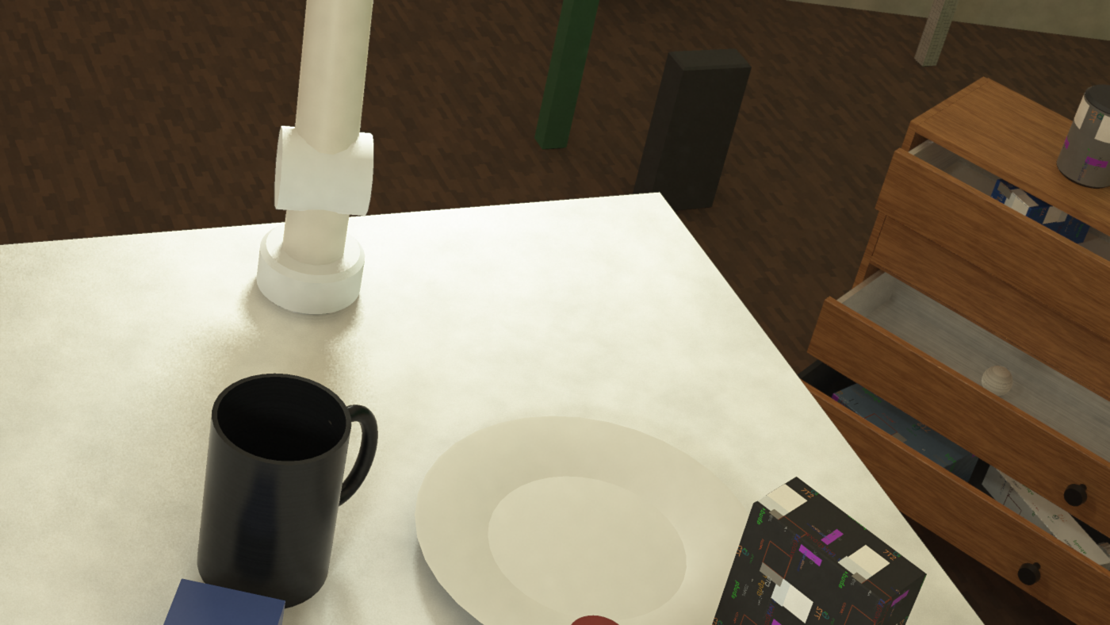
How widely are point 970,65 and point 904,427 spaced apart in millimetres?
1481

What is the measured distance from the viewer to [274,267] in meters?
1.285

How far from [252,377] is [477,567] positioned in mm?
182

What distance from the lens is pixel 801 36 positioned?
12.013ft

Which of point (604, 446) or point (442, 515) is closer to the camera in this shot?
point (442, 515)

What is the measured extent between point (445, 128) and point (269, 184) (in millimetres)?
367

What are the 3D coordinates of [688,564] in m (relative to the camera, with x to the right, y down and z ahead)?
(0.084, 0.158, 1.166)

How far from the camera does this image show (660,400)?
1299 millimetres

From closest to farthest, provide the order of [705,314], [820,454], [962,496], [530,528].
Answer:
[530,528]
[820,454]
[705,314]
[962,496]

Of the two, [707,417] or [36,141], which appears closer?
[707,417]

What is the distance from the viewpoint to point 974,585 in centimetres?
246.6

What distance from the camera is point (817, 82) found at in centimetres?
352.0

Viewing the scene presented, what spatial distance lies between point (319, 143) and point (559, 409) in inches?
9.57

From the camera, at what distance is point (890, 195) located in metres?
2.338

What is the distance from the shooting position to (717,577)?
1.152 metres

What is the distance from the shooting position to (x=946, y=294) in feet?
7.872

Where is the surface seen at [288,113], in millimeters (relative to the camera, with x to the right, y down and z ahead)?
(-443, -331, 3083)

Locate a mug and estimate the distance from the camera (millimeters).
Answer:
[273,501], 1023 millimeters
